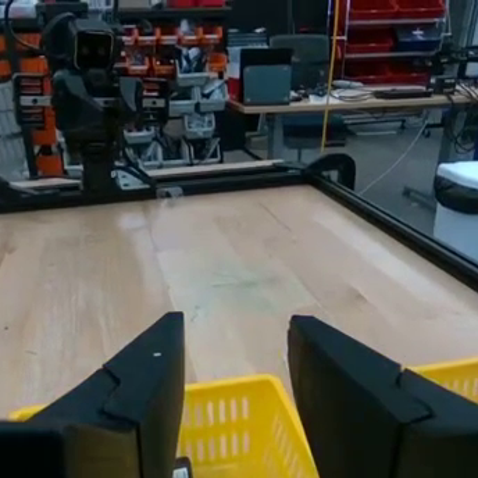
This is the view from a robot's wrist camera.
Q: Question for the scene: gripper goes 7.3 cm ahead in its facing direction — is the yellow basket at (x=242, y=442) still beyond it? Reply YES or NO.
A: YES.
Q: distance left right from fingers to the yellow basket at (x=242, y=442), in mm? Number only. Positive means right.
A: 20
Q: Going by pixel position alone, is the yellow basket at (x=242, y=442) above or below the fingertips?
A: Below.
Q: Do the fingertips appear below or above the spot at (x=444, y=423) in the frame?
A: Above.
